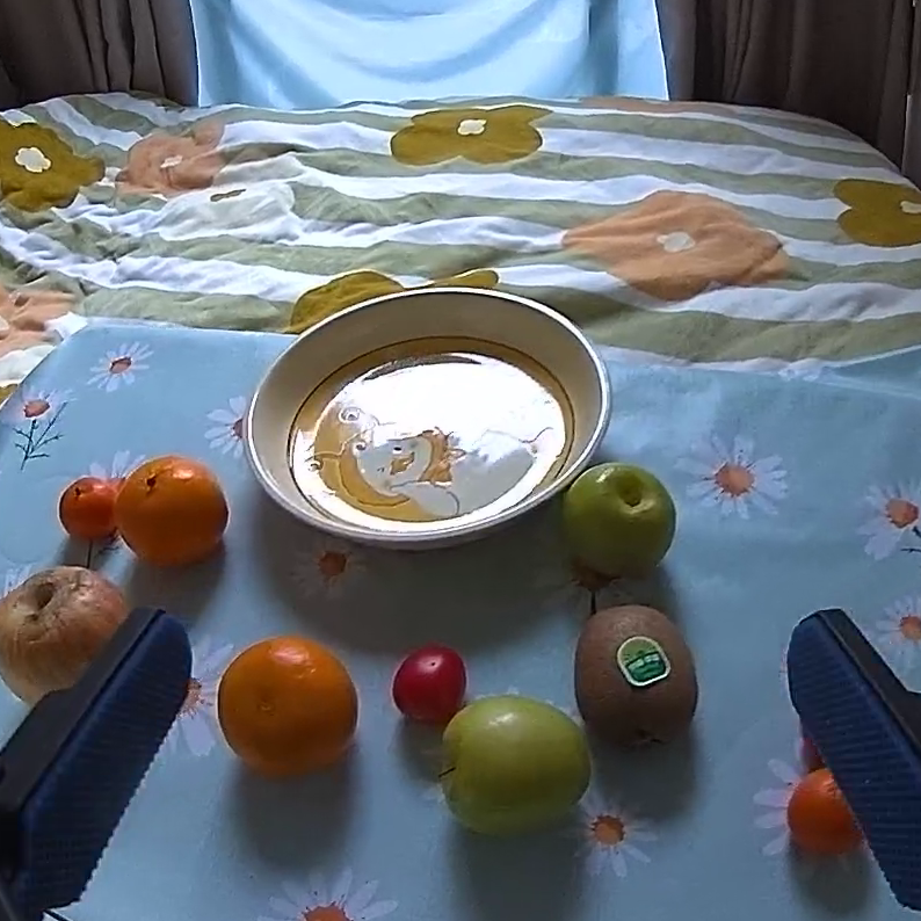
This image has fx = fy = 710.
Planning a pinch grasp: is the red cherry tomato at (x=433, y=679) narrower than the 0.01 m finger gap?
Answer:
Nope.
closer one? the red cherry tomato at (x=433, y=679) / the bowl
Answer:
The red cherry tomato.
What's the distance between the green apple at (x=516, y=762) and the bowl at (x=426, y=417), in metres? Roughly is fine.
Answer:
~0.22 m.
